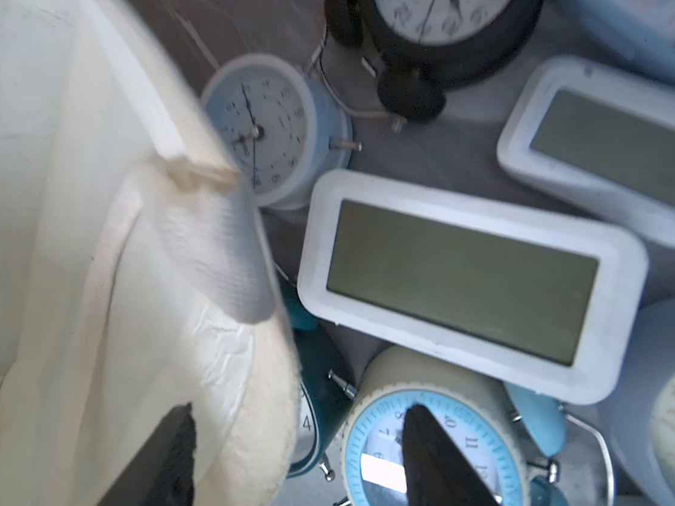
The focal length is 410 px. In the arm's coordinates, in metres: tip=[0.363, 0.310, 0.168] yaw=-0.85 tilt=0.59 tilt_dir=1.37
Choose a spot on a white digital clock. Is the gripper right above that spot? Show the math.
White digital clock: at (471, 276)
Spot straight below the gripper: (385, 312)
Error right in the picture ≈ 0.037 m
Error up in the picture ≈ 0.019 m
Picture right, in the arm's axes = (cos(yaw), sin(yaw)) = (cos(-0.85), sin(-0.85)) = (0.660, -0.751)
Picture up, in the arm's axes = (-sin(yaw), cos(yaw)) = (0.751, 0.660)
Move = error right × picture right + error up × picture up = 0.037 × (0.660, -0.751) + 0.019 × (0.751, 0.660) = (0.039, -0.015) m
Goal = tip + move = (0.363, 0.310) + (0.039, -0.015) = (0.402, 0.295) m
Length of the move = √(0.039² + (-0.015)²) = 0.042 m
Lined up (within 0.02 m)? 0.042 ≥ 0.02, so no
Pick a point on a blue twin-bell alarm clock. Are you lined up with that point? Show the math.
Blue twin-bell alarm clock: at (371, 446)
Spot straight below the gripper: (385, 312)
Error right in the picture ≈ -0.006 m
Error up in the picture ≈ -0.061 m
Picture right, in the arm's axes = (cos(yaw), sin(yaw)) = (cos(-0.85), sin(-0.85)) = (0.660, -0.751)
Picture up, in the arm's axes = (-sin(yaw), cos(yaw)) = (0.751, 0.660)
Move = error right × picture right + error up × picture up = -0.006 × (0.660, -0.751) + (-0.061) × (0.751, 0.660) = (-0.050, -0.036) m
Goal = tip + move = (0.363, 0.310) + (-0.050, -0.036) = (0.313, 0.274) m
Length of the move = √((-0.050)² + (-0.036)²) = 0.062 m
Lined up (within 0.02 m)? 0.062 ≥ 0.02, so no
